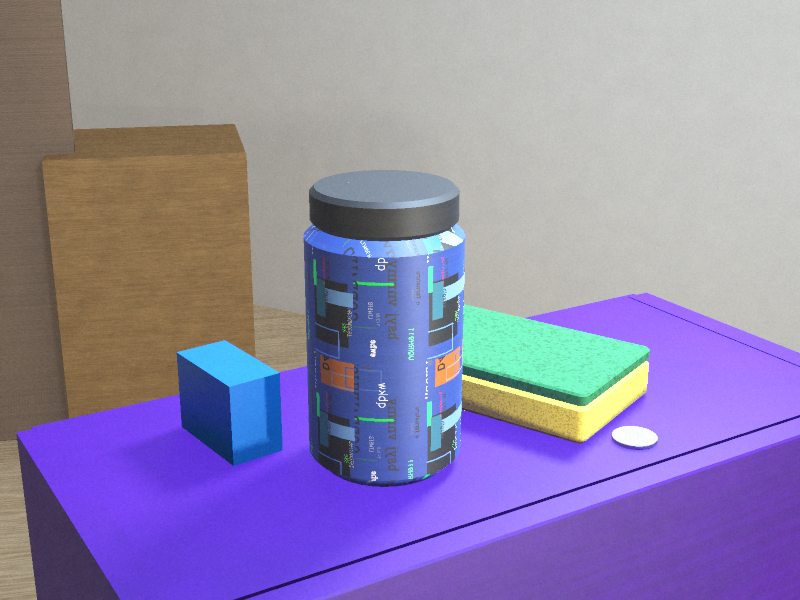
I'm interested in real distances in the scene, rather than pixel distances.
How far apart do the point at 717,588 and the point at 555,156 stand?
308.6cm

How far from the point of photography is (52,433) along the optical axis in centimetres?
49.1

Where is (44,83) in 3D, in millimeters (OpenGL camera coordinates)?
(-934, 569, -2880)

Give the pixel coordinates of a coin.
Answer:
[634, 437]

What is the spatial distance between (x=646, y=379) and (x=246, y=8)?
11.905ft

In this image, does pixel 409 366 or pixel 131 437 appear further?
pixel 131 437

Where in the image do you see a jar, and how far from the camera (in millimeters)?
(384, 325), 417 millimeters

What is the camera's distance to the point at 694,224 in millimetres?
3339

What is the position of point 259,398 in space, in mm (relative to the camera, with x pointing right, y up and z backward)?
(-59, -42, -462)

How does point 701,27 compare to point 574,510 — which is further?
point 701,27

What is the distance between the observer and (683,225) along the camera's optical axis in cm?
335.7

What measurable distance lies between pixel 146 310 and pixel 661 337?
8.499 feet

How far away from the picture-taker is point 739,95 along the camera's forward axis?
3164mm

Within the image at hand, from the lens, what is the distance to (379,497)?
438 mm

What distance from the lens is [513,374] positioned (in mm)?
495

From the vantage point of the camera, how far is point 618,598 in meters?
0.457

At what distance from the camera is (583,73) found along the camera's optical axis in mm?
3376

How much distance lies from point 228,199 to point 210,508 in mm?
2625

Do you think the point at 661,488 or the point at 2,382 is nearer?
the point at 661,488
